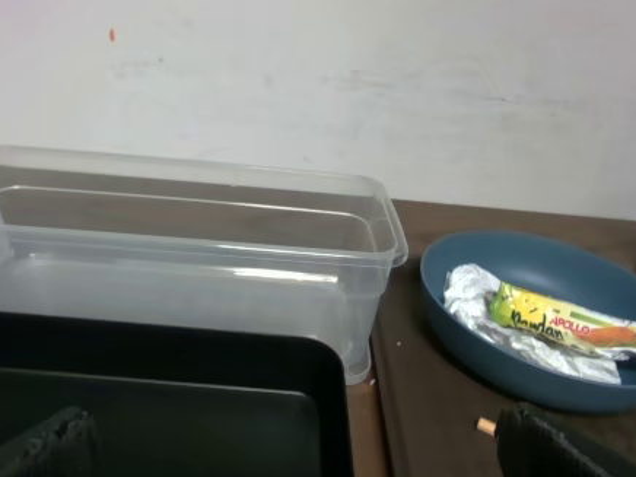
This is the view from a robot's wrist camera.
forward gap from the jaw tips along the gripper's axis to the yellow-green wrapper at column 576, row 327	23.4 centimeters
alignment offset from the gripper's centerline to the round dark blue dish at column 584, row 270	25.8 centimeters right; 11.8 centimeters down
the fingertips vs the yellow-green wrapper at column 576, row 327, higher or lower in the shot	lower
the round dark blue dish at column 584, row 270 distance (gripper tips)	41.6 centimeters
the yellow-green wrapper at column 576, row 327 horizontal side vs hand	right
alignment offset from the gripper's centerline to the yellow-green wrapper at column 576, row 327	21.7 centimeters right; 13.2 centimeters down
